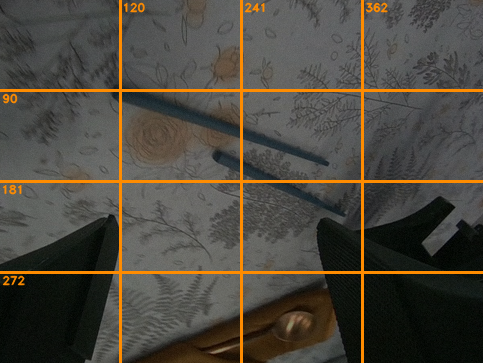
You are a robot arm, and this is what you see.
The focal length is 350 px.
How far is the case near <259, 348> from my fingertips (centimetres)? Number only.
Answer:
29.7
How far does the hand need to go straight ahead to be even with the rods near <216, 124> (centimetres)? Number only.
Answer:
7.8
